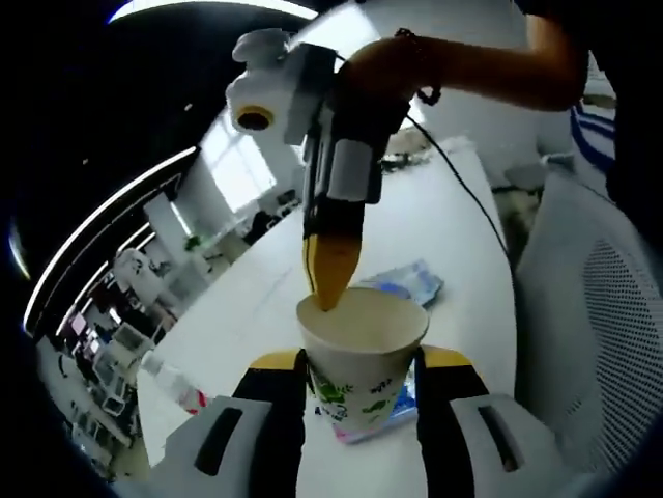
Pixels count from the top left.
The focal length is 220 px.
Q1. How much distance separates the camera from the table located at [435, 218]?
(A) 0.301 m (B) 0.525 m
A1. B

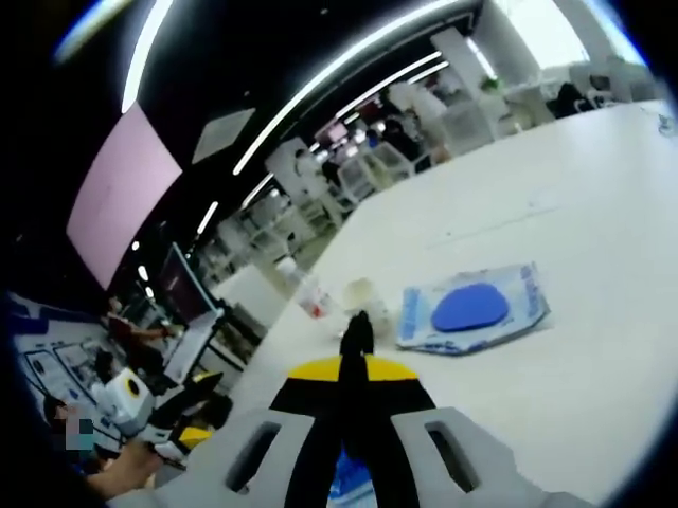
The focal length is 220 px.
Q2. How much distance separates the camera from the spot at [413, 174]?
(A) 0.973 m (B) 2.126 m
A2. B

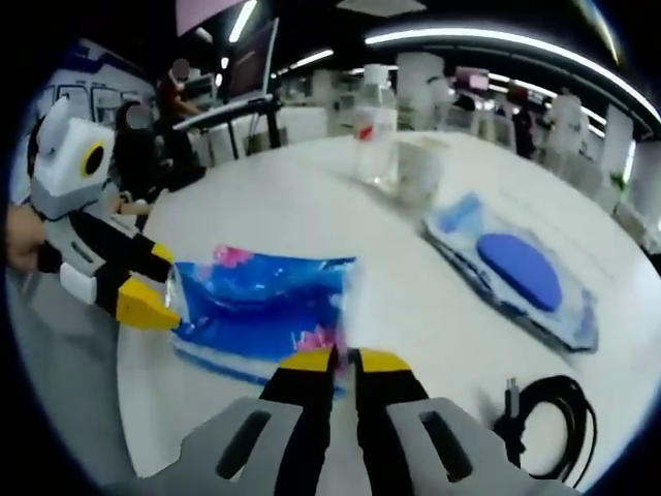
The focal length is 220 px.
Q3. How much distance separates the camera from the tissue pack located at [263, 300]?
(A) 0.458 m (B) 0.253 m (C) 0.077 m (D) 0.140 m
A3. D

